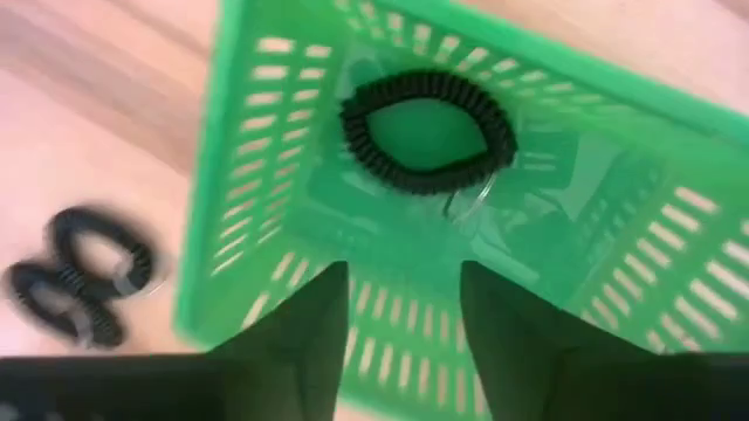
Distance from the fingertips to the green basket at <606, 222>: 3 in.
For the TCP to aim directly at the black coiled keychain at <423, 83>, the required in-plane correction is 0 in to the right and 2 in up.
